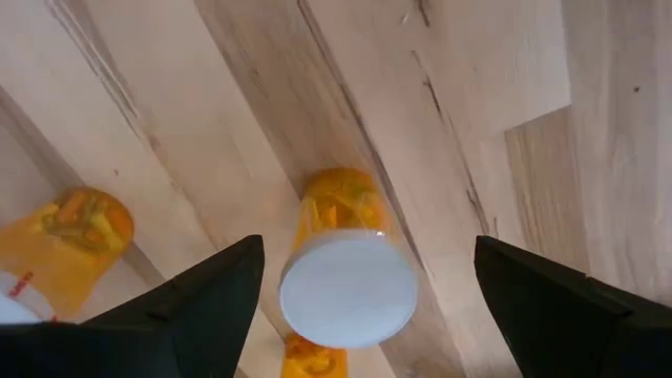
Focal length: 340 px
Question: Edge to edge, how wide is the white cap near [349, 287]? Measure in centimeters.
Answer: 4.3 cm.

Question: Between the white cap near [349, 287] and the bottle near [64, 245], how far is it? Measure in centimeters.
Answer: 11.7 cm.

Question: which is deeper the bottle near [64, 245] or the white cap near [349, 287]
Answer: The bottle.

